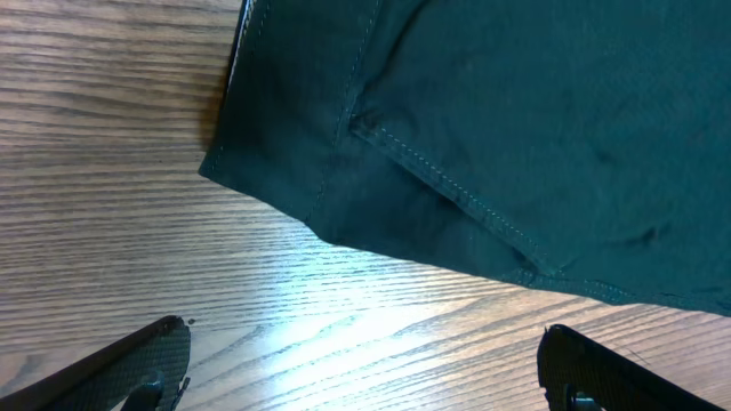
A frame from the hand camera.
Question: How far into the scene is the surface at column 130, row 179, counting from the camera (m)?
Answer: Approx. 0.143 metres.

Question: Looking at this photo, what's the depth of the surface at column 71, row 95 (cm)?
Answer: Approx. 12.9 centimetres.

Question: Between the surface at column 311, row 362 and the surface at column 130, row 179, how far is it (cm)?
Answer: Approx. 12.4 centimetres.

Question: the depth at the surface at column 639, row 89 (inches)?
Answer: Approx. 7.1 inches.

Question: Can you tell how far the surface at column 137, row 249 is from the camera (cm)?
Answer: Approx. 15.4 centimetres.

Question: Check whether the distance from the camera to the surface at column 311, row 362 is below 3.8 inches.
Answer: No.

